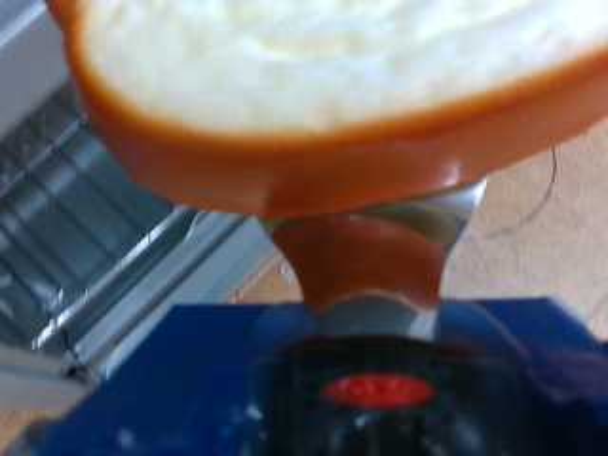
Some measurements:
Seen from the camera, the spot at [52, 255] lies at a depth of 272 mm.
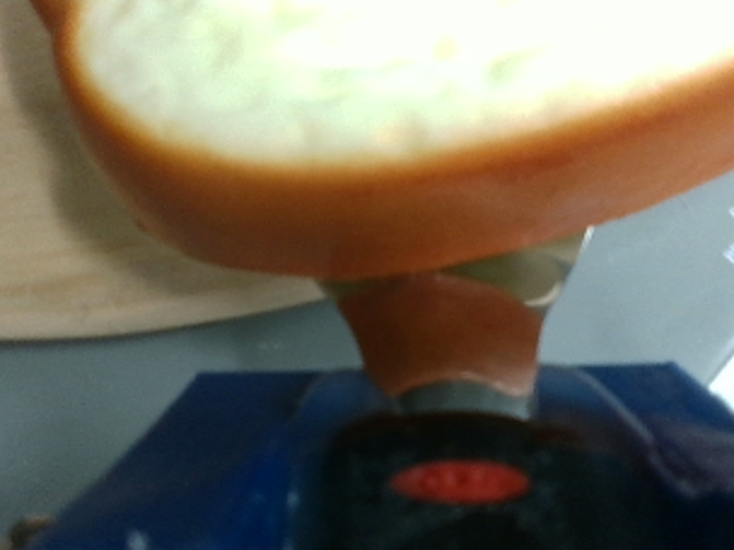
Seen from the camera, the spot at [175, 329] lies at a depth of 117 mm.
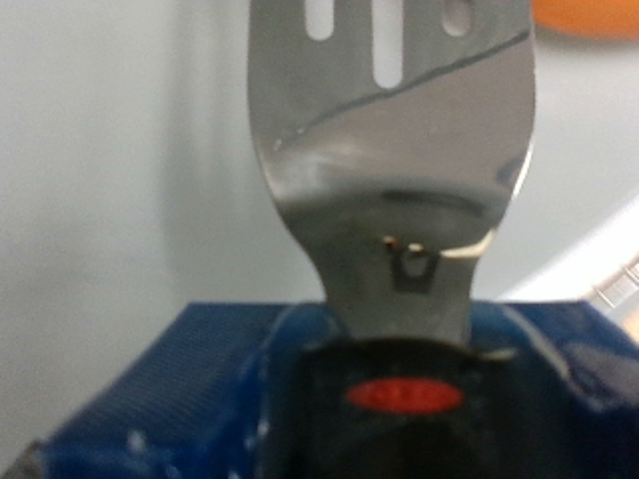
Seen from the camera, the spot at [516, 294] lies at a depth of 330 mm.
